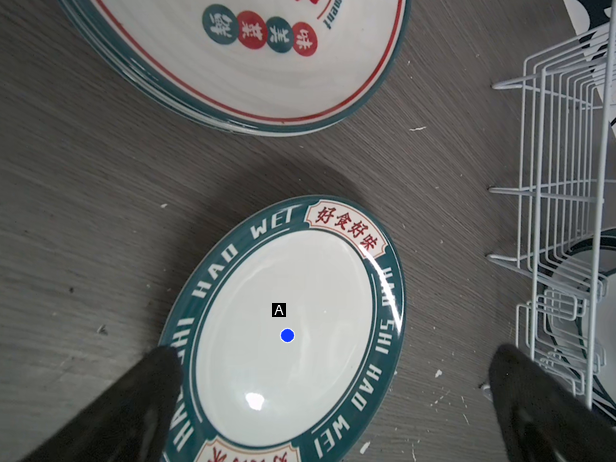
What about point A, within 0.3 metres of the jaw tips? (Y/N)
Y
